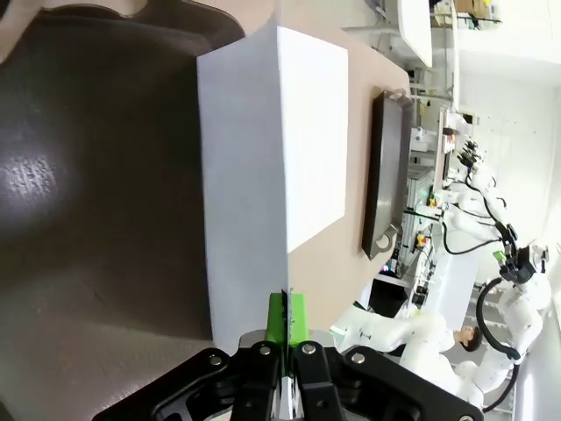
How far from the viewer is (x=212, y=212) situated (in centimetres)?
28.5

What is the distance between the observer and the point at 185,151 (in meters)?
0.265

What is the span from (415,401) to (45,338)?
0.788 ft

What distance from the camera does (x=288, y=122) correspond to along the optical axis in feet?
1.280

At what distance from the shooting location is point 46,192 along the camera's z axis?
17.0cm

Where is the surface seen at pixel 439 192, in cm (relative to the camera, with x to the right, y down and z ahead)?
(146.0, -15.3, 260.6)

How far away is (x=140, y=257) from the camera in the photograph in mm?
245

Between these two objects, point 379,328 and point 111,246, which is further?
point 379,328

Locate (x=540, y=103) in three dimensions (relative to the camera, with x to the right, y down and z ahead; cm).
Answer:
(429.4, -174.2, 366.4)

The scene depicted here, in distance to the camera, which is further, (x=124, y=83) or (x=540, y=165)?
(x=540, y=165)

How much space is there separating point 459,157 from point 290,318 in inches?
98.31

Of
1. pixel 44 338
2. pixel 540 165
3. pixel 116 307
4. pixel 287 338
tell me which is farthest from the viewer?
pixel 540 165

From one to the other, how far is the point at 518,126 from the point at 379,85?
16.912 ft

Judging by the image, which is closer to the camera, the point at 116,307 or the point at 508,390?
the point at 116,307

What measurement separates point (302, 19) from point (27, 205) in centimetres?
38.1

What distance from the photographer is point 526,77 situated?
3.530m

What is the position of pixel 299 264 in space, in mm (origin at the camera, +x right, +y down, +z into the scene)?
(32, 84, 481)

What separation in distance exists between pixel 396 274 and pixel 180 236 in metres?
2.615

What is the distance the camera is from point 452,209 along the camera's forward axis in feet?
7.276

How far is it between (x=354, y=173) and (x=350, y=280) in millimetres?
258

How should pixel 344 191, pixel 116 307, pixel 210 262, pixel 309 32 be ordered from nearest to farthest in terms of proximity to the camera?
pixel 116 307
pixel 210 262
pixel 309 32
pixel 344 191

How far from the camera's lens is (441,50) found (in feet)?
10.518

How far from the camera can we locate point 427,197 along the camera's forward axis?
8.187 ft
